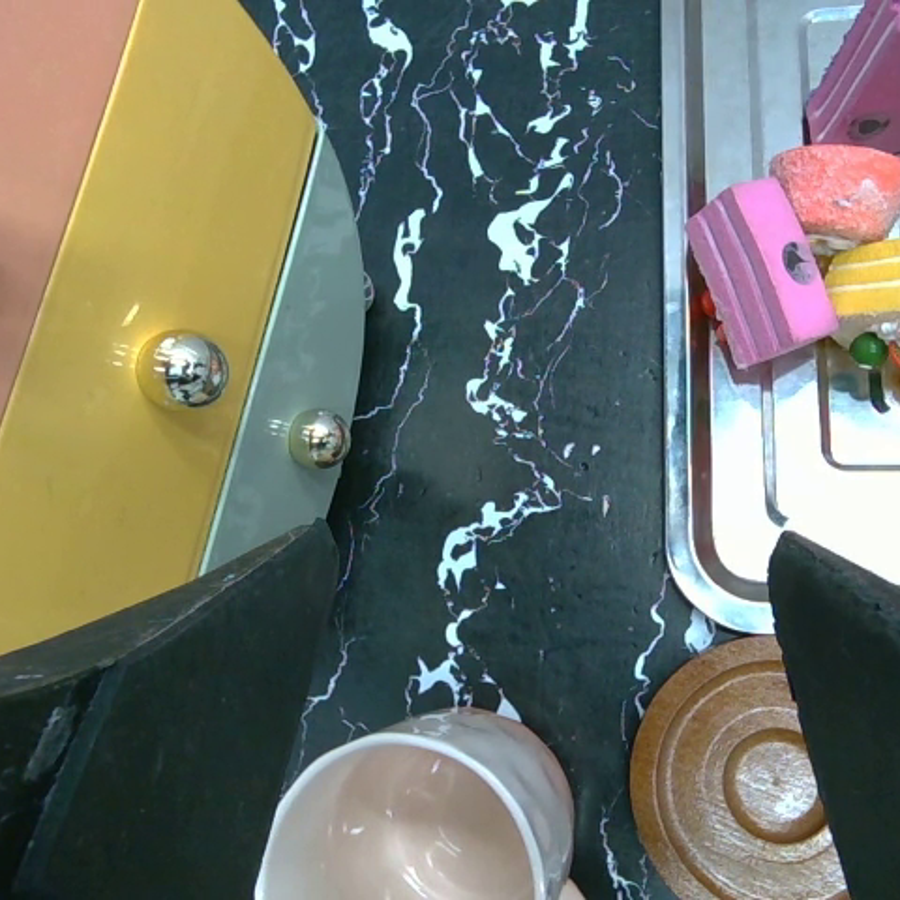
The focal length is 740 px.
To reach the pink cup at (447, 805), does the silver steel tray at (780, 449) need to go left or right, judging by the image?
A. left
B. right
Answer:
A
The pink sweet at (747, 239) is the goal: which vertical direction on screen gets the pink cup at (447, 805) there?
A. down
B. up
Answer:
B
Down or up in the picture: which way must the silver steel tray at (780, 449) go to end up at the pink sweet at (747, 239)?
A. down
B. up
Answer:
B
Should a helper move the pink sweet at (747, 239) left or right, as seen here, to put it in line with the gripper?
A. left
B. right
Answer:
A
